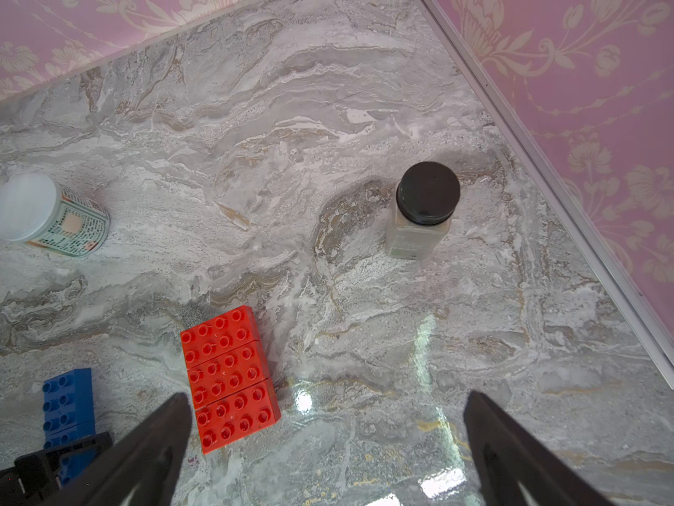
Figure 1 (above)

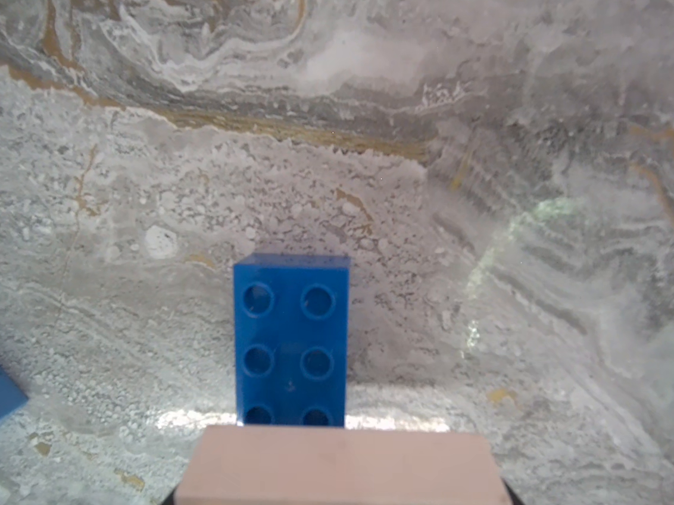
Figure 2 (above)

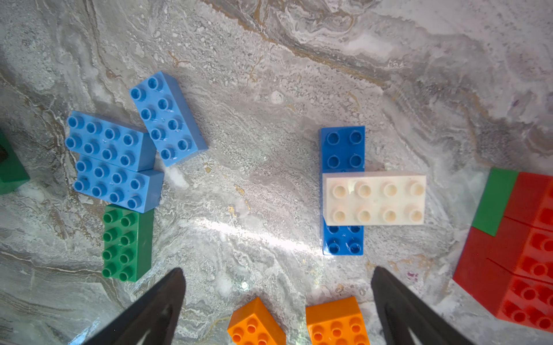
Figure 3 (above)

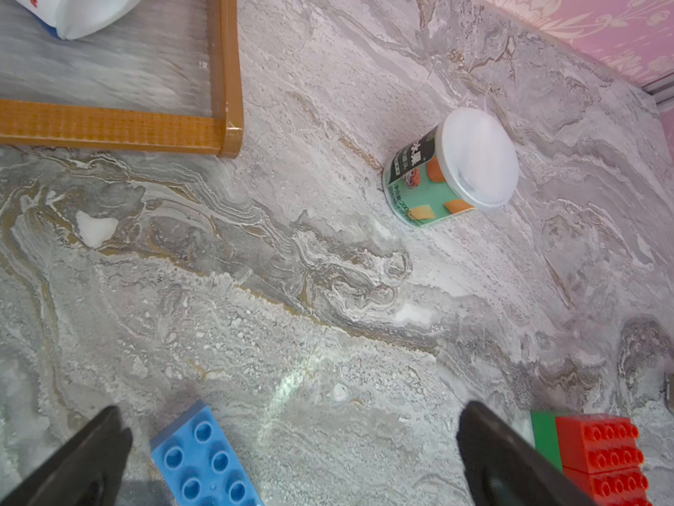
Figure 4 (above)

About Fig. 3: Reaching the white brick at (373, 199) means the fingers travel 63 mm to the right, 14 mm up and 45 mm forward.
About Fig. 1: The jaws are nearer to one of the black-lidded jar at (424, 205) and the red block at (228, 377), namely the black-lidded jar.
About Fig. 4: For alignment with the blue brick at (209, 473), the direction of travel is left.
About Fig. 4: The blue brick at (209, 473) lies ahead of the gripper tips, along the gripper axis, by 41 mm.
